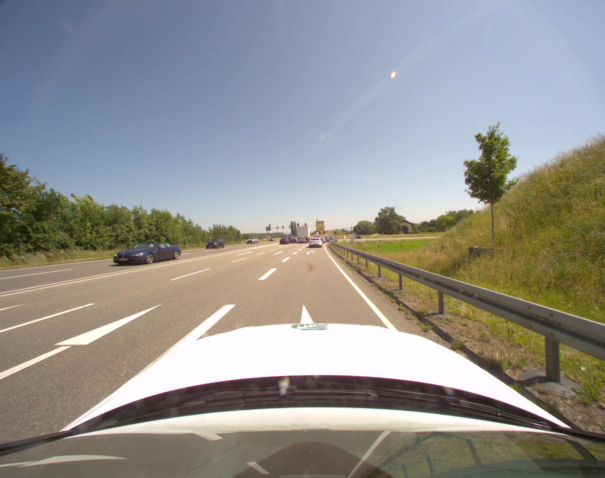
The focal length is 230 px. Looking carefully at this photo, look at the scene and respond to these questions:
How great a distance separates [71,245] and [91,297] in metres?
19.9

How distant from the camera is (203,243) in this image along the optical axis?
4346cm

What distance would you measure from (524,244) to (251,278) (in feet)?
30.7

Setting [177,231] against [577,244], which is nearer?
[577,244]

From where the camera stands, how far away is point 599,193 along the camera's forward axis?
22.9ft

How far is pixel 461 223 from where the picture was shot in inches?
605

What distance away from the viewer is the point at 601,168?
814 cm

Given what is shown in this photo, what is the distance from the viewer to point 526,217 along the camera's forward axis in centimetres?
961

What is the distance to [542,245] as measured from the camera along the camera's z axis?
6679 millimetres

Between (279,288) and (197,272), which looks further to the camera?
(197,272)

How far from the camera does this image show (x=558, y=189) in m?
9.12

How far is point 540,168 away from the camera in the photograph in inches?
458

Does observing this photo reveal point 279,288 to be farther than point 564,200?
No

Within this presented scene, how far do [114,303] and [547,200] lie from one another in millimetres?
14270

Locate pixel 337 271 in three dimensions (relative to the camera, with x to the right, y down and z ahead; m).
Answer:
(1.38, 1.45, 10.00)

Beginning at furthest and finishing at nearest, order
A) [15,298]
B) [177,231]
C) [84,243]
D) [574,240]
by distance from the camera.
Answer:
1. [177,231]
2. [84,243]
3. [15,298]
4. [574,240]

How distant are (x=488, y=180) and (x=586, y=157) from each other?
4227 millimetres

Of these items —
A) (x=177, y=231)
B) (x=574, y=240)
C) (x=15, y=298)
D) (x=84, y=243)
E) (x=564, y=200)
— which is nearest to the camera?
(x=574, y=240)

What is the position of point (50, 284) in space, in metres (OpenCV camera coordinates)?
(-9.17, 1.65, 8.09)

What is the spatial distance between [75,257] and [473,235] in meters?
27.9

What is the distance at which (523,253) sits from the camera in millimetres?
7204

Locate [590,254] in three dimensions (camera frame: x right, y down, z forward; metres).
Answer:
(6.50, 0.38, 5.18)

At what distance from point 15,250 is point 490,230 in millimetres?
29066
